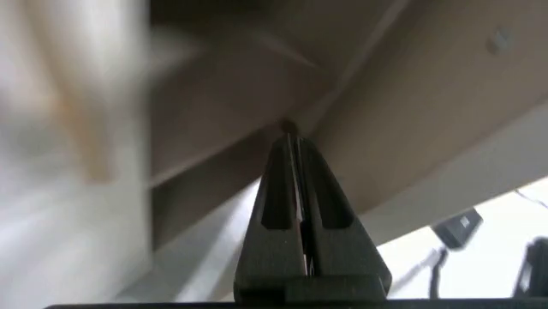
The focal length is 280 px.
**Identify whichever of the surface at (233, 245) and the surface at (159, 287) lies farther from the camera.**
The surface at (233, 245).

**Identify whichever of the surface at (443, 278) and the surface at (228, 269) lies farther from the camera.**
The surface at (443, 278).

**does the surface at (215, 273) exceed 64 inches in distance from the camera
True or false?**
False.

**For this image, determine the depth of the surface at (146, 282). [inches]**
About 23.4 inches.

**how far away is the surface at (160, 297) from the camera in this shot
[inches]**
About 23.4 inches.

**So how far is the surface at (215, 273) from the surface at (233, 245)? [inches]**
About 3.2 inches.

